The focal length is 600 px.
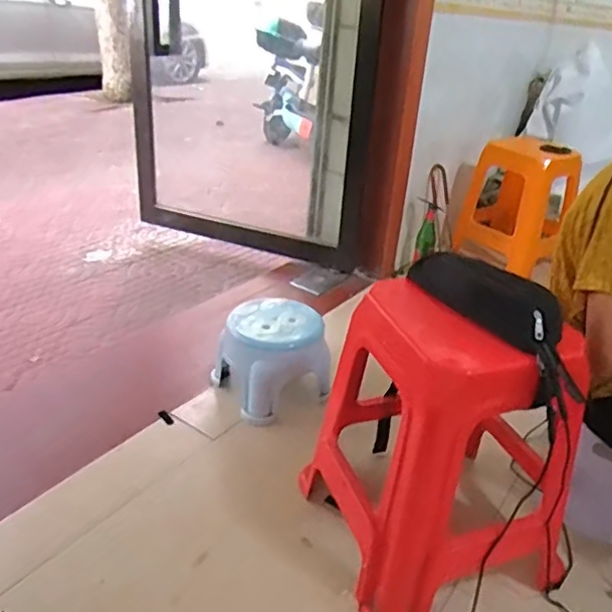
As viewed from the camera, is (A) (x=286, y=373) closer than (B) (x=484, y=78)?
Yes

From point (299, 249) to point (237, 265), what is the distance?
0.246m

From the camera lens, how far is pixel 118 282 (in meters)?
1.891

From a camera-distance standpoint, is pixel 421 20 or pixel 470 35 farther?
pixel 470 35

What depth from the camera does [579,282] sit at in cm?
96.0

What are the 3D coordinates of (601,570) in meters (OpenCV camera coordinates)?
(0.537, 0.481, 1.061)

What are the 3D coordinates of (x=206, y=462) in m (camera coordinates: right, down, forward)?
(-0.204, 0.324, 1.270)

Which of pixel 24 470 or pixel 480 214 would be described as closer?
pixel 24 470

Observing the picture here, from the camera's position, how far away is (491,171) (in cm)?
244.7

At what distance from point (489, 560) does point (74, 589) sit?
2.163 ft

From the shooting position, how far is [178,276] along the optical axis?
1.969 m

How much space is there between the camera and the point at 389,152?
73.15 inches

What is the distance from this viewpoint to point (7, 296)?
173.6 centimetres

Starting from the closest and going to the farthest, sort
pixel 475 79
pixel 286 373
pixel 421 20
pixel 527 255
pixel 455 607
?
pixel 455 607 → pixel 286 373 → pixel 421 20 → pixel 527 255 → pixel 475 79

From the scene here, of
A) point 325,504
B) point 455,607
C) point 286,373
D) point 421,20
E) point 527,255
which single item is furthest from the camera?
point 527,255

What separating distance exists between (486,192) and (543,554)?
175.4 cm

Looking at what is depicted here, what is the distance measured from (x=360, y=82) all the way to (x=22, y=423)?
1.318 metres

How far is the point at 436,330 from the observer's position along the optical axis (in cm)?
88.7

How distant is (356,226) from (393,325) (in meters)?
1.105

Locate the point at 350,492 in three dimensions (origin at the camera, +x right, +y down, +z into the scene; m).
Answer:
(0.076, 0.316, 1.017)

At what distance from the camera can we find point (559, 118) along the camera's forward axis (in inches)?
95.41

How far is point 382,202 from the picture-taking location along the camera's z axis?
193.3 centimetres

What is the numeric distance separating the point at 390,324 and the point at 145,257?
1353 mm
